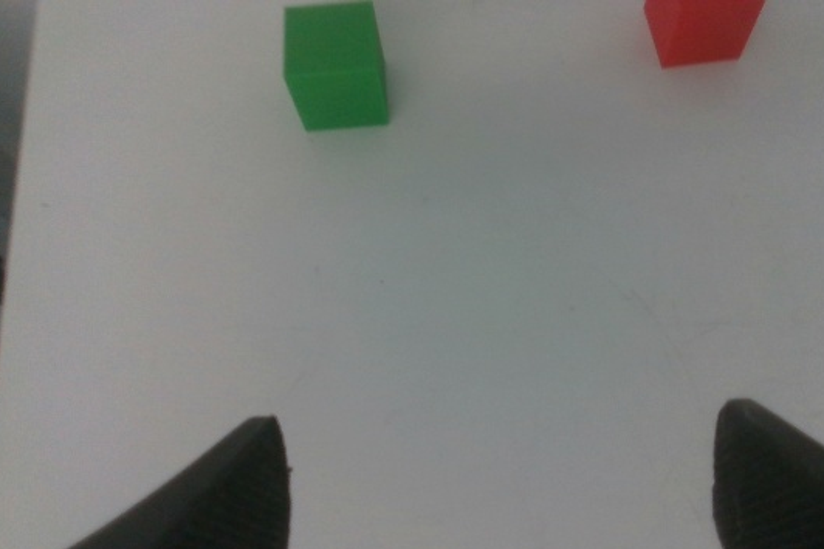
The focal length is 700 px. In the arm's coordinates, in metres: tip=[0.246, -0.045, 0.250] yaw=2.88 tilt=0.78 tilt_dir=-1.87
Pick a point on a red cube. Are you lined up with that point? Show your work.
Red cube: pixel (702, 28)
Where the gripper would land, going straight down: (485, 543)
Error right in the image ≈ 0.133 m
Error up in the image ≈ 0.278 m
Image right, in the arm's axes = (cos(yaw), sin(yaw)) = (cos(2.88), sin(2.88)) = (-0.966, 0.259)
Image up, in the arm's axes = (-sin(yaw), cos(yaw)) = (-0.259, -0.966)
Move = error right · image right + error up · image up = 0.133 · (-0.966, 0.259) + 0.278 · (-0.259, -0.966) = (-0.200, -0.234) m
Target = tip + move = (0.246, -0.045) + (-0.200, -0.234) = (0.046, -0.279) m
Distance to move = √((-0.200)² + (-0.234)²) = 0.308 m
Lined up (within 0.02 m)? 0.308 ≥ 0.02, so no
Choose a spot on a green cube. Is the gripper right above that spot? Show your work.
Green cube: pixel (336, 62)
Where the gripper would land, going straight down: (485, 543)
Error right in the image ≈ -0.077 m
Error up in the image ≈ 0.248 m
Image right, in the arm's axes = (cos(yaw), sin(yaw)) = (cos(2.88), sin(2.88)) = (-0.966, 0.259)
Image up, in the arm's axes = (-sin(yaw), cos(yaw)) = (-0.259, -0.966)
Move = error right · image right + error up · image up = -0.077 · (-0.966, 0.259) + 0.248 · (-0.259, -0.966) = (0.010, -0.260) m
Target = tip + move = (0.246, -0.045) + (0.010, -0.260) = (0.256, -0.305) m
Distance to move = √(0.010² + (-0.260)²) = 0.260 m
Lined up (within 0.02 m)? 0.260 ≥ 0.02, so no
